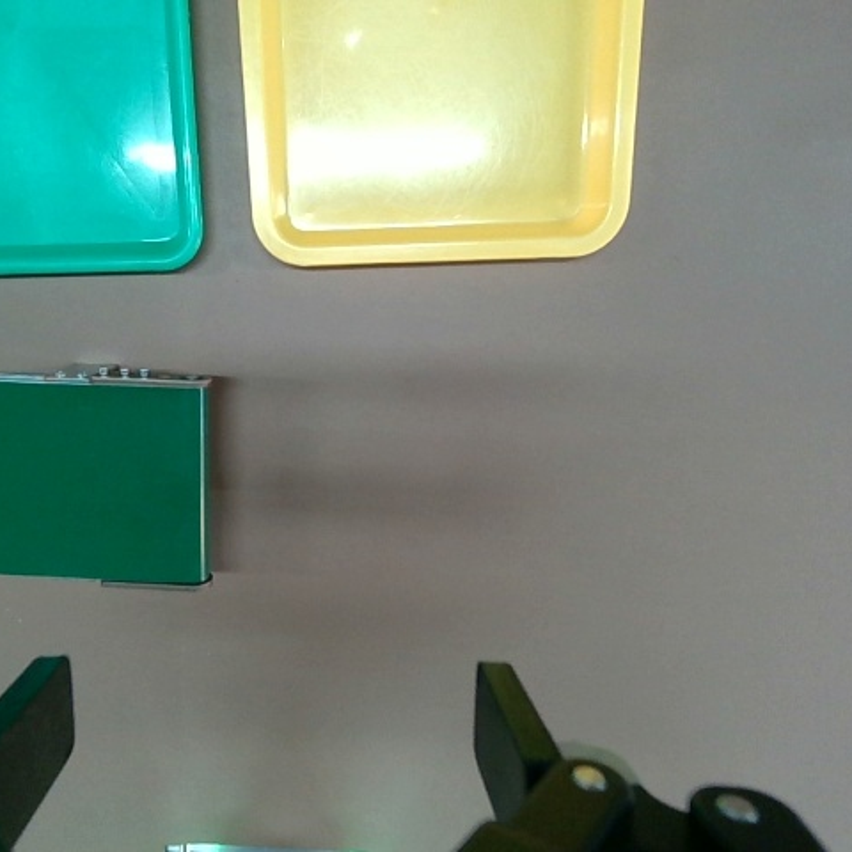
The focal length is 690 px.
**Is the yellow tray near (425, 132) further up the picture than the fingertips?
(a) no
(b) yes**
b

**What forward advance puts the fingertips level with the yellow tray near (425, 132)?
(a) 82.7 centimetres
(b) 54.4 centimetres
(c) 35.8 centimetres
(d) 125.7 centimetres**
c

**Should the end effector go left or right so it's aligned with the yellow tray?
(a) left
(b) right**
b

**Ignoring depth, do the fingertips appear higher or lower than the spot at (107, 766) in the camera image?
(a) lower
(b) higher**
b

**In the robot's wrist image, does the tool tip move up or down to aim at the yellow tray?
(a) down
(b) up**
b

